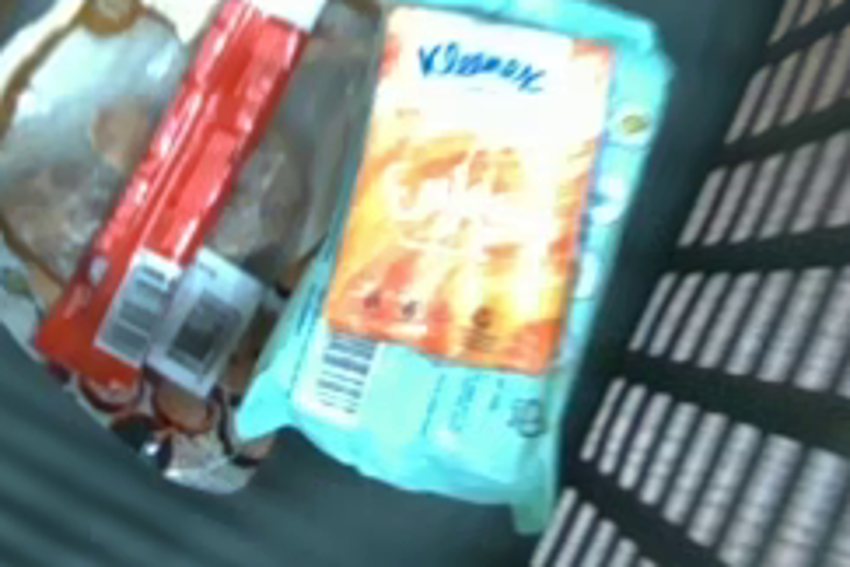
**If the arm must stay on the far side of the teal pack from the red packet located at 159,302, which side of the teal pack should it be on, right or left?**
right

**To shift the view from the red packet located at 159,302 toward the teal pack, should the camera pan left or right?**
right

